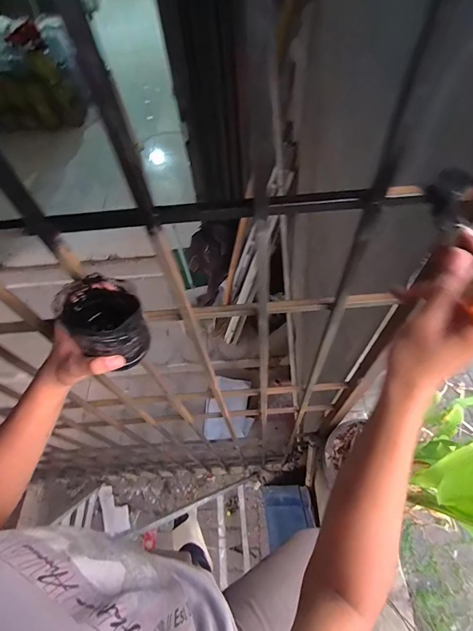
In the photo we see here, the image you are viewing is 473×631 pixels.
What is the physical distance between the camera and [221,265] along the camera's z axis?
2.079m

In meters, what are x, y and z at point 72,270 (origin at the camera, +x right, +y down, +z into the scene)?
(-0.197, -0.054, 0.394)

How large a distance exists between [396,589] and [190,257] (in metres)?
1.820

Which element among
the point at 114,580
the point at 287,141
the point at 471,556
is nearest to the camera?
the point at 114,580

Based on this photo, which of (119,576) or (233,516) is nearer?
(119,576)

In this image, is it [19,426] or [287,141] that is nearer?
[19,426]

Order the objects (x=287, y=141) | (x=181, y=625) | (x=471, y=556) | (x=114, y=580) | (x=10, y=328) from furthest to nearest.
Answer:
(x=471, y=556) > (x=287, y=141) > (x=10, y=328) > (x=181, y=625) > (x=114, y=580)

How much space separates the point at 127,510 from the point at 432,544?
1.724 m

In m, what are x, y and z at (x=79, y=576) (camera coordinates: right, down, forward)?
(-0.149, 0.247, 0.310)

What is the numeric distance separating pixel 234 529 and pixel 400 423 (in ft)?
6.369

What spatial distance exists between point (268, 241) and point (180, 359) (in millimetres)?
985

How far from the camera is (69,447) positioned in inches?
54.27

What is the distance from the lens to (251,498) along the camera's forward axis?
6.437 feet

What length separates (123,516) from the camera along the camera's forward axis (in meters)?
1.954

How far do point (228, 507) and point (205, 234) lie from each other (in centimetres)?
166.3

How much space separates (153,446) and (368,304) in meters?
1.145

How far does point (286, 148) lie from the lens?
5.158ft

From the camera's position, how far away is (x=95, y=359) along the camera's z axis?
0.377m

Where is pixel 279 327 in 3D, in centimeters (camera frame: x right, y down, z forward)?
(27.2, 7.6, 208.9)

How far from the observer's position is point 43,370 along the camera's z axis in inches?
16.99

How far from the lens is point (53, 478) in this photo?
203.9 centimetres

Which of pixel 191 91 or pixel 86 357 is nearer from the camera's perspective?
pixel 86 357

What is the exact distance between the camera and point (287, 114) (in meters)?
1.507
